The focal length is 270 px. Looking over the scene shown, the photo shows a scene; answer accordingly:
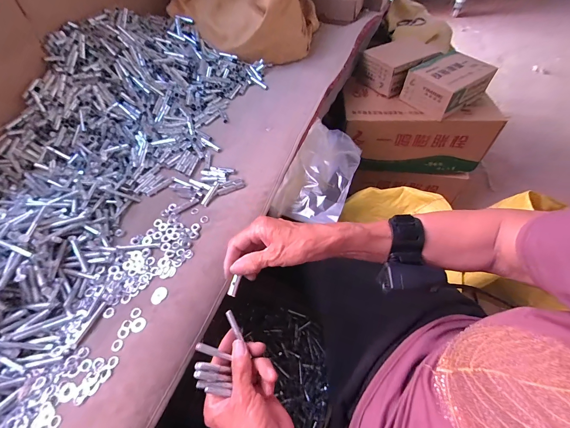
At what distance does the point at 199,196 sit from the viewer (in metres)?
0.449

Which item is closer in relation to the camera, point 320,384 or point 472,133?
point 320,384

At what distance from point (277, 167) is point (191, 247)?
0.201 metres

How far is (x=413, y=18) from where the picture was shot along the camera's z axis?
0.957m

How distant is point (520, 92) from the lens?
1218mm

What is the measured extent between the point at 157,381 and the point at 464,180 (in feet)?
2.851

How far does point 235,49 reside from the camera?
2.092ft

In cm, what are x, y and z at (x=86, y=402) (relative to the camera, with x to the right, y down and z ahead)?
(-21.1, 19.9, 29.0)

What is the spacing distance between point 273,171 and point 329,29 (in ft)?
1.693

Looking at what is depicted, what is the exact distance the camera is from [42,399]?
0.292 meters

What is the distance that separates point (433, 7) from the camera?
1.957 metres

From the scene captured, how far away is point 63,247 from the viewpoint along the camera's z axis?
376 millimetres

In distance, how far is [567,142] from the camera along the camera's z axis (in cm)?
102.6

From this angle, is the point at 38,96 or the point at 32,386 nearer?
the point at 32,386

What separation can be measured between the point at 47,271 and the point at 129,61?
427 millimetres

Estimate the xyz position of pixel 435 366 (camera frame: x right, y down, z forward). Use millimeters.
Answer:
(150, 151, 272)

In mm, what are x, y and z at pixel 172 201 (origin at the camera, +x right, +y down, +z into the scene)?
(-184, -20, 449)

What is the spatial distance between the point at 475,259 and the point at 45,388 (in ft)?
1.633

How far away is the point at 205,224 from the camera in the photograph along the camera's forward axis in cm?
42.5

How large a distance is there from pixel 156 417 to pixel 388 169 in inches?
28.96

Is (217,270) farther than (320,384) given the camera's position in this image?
No

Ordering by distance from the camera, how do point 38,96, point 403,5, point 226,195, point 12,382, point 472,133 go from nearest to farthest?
point 12,382
point 226,195
point 38,96
point 472,133
point 403,5

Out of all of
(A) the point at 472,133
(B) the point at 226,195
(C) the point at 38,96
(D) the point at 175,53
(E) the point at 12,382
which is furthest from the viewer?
(A) the point at 472,133
